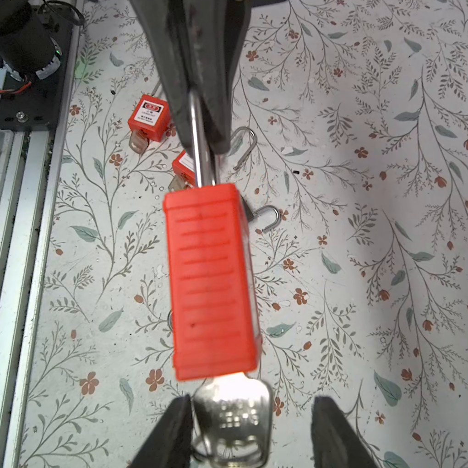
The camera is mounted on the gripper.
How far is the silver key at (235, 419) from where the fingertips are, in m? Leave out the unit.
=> 0.01
